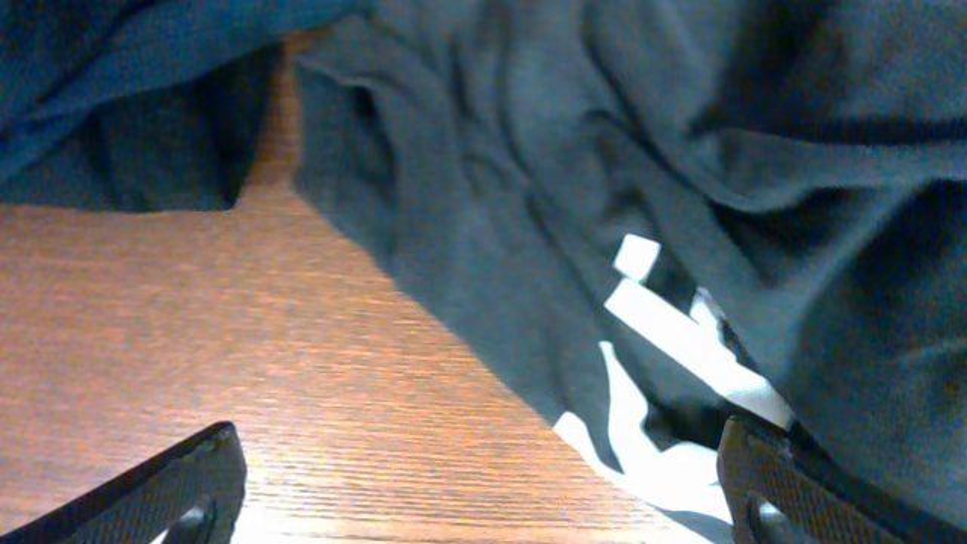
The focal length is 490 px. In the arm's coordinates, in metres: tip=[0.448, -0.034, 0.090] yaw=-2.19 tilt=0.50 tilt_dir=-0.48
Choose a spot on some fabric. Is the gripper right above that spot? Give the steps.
Fabric: pixel (656, 195)
Going straight down, the gripper lands at: (500, 373)
Error right in the image ≈ 0.053 m
Error up in the image ≈ 0.064 m
Image right, in the arm's axes = (cos(yaw), sin(yaw)) = (cos(-2.19), sin(-2.19)) = (-0.580, -0.814)
Image up, in the arm's axes = (-sin(yaw), cos(yaw)) = (0.814, -0.580)
Move = error right * image right + error up * image up = 0.053 * (-0.580, -0.814) + 0.064 * (0.814, -0.580) = (0.021, -0.080) m
New position = tip + move = (0.448, -0.034) + (0.021, -0.080) = (0.469, -0.114) m
Length of the move = sqrt(0.021^2 + (-0.080)^2) = 0.083 m
Lined up (within 0.02 m)? 0.083 >= 0.02, so no
